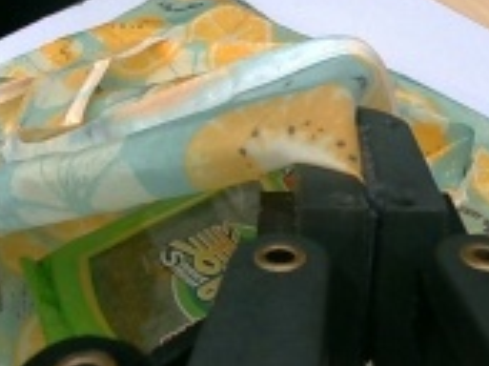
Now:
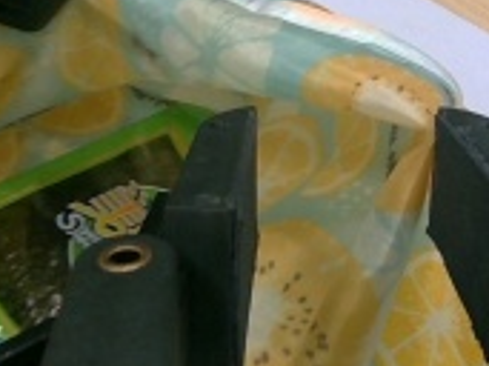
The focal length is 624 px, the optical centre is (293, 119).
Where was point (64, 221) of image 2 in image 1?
[167, 258]
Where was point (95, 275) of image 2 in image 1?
on the gripper
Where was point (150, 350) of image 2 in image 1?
on the gripper
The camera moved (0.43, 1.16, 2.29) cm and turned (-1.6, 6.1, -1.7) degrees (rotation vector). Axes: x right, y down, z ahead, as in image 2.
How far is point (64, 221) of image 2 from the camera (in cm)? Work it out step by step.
Same point in image 1: (167, 258)
Lens distortion: small
Corrected for the turn = (167, 258) rotated by (1.6, -6.1, 1.7) degrees = (93, 239)
Shift in x = 93 - 64 = 29 px
Pixels from centre = 93 - 293 = -200 px
Depth = (focal length · move right - pixels from centre · move ahead) / shift = (624 · 0.43 - (-200) · 2.29) / 29 = (268.32 - (-458)) / 29 = 726.32 / 29 = 25.0 cm
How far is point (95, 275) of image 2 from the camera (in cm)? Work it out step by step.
Same point in image 1: it moves with the camera, so can't triangulate
Depth by eye ≈ 6.4 cm
